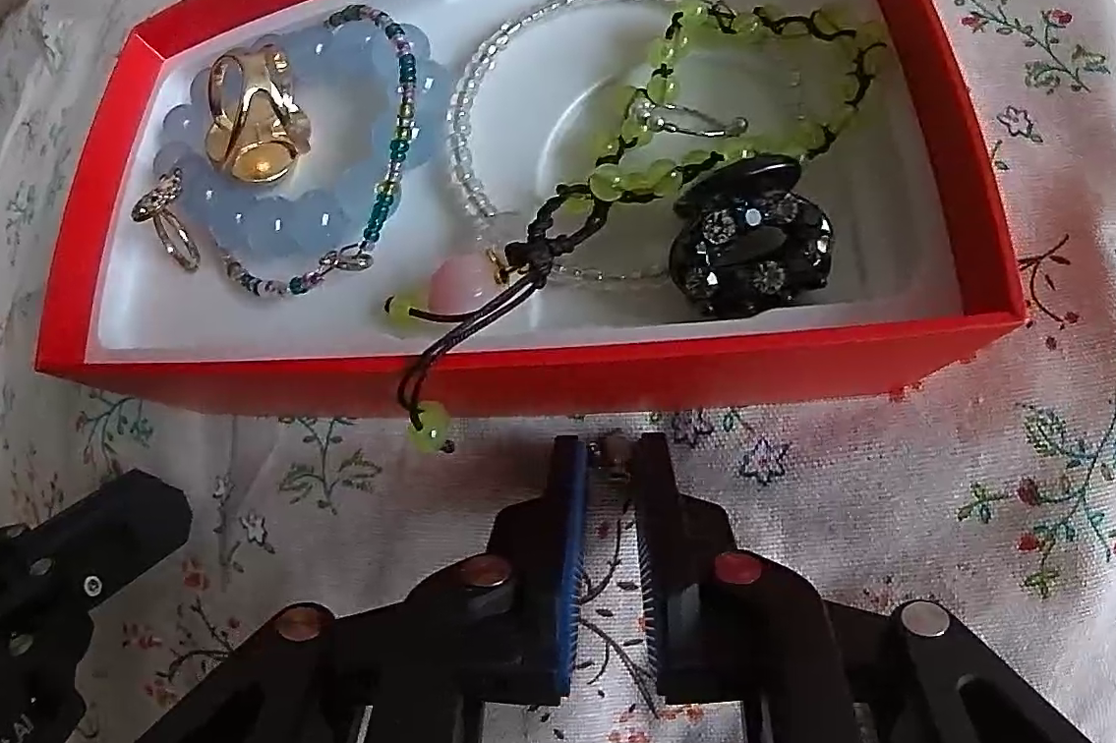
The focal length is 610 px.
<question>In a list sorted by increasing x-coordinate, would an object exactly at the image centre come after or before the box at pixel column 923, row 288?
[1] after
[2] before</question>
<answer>2</answer>
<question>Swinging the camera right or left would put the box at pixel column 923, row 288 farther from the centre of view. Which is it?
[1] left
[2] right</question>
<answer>1</answer>
